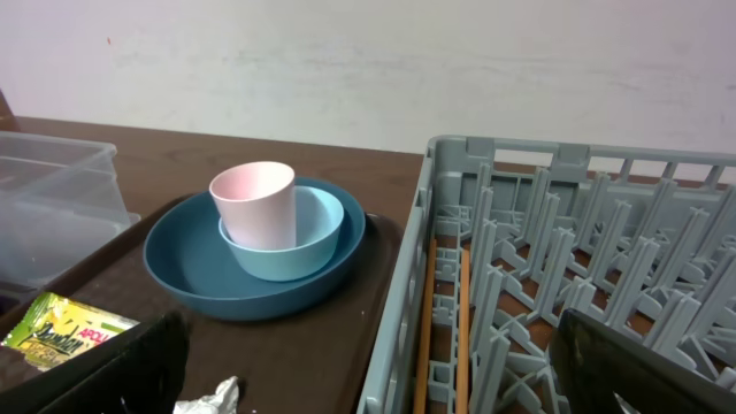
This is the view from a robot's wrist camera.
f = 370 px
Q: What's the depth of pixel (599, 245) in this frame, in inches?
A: 12.9 inches
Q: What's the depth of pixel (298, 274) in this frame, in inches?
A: 13.5 inches
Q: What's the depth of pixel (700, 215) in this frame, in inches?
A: 11.7 inches
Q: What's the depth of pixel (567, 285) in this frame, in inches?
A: 12.6 inches
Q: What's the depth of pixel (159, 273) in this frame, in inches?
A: 12.2 inches
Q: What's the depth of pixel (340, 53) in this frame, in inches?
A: 22.8 inches
